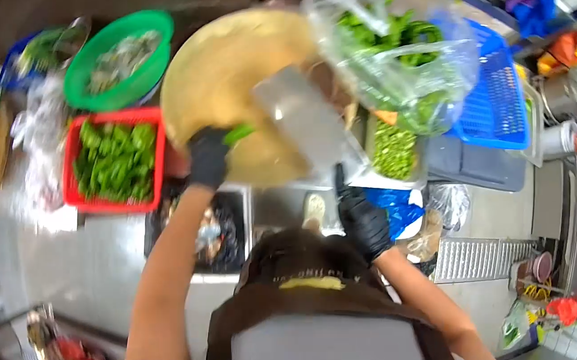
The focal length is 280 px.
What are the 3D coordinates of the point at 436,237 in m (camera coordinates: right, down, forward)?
(0.775, 0.290, 1.275)

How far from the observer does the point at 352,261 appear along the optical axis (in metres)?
0.49

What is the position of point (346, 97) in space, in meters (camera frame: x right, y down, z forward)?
(0.121, -0.180, 0.569)

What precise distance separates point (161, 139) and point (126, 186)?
0.472 ft

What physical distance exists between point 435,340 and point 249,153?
18.74 inches

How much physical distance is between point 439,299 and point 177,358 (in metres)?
0.36

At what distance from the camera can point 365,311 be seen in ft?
0.77

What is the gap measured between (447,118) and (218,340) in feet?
1.96

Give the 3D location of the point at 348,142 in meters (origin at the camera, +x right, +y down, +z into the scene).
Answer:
(0.106, -0.069, 0.486)

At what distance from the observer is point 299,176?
58.6cm

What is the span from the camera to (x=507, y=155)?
0.70 m

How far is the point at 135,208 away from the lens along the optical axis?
1.978 ft

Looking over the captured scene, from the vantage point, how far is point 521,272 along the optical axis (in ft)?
5.50

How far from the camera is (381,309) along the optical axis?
0.24 meters

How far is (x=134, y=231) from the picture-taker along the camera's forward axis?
137.4cm

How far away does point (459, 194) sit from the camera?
56.43 inches
